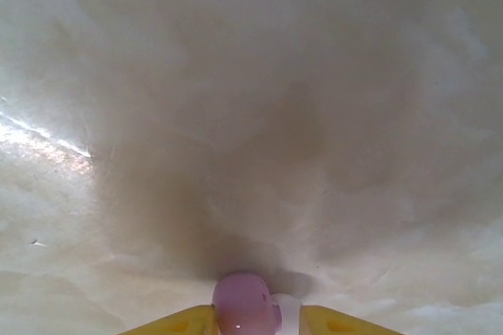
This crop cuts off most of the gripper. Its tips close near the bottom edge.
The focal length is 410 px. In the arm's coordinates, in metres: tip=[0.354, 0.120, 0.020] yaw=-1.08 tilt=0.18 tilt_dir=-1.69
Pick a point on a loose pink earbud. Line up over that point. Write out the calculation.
Loose pink earbud: pixel (246, 312)
Going straight down, the gripper lands at: (258, 321)
Error right in the picture ≈ -0.002 m
Error up in the picture ≈ 0.002 m
Picture right, in the arm's axes = (cos(yaw), sin(yaw)) = (cos(-1.08), sin(-1.08)) = (0.471, -0.882)
Picture up, in the arm's axes = (-sin(yaw), cos(yaw)) = (0.882, 0.471)
Move = error right × picture right + error up × picture up = -0.002 × (0.471, -0.882) + 0.002 × (0.882, 0.471) = (0.001, 0.003) m
Goal = tip + move = (0.354, 0.120) + (0.001, 0.003) = (0.355, 0.123) m
Distance to move = √(0.001² + 0.003²) = 0.003 m
Already lined up (within 0.02 m)? 0.003 < 0.02, so yes
